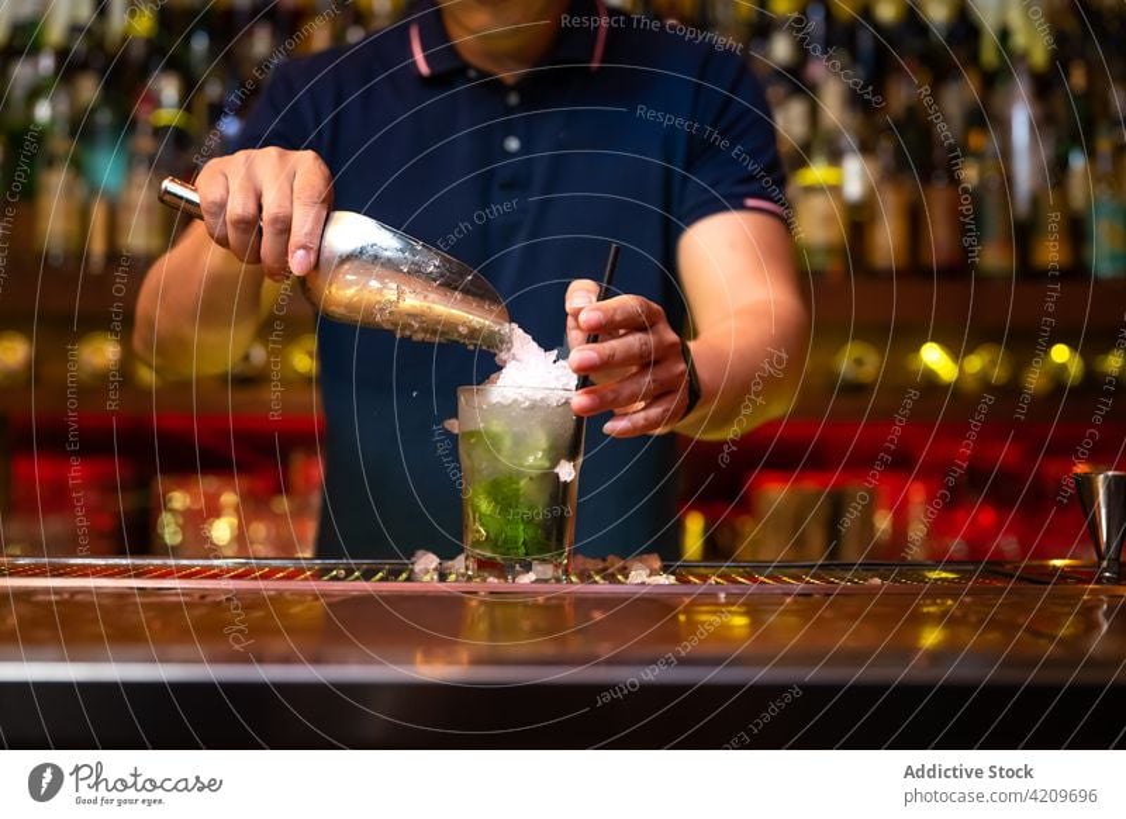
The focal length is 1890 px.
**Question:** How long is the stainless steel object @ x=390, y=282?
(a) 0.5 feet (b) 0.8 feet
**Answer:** b

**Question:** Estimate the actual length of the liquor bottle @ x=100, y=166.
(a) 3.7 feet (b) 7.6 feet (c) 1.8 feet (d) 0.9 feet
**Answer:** d

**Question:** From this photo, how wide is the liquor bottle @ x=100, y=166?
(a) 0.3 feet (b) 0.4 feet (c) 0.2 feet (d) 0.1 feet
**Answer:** c

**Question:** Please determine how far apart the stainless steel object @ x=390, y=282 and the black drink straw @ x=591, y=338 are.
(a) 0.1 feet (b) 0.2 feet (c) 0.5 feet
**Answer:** c

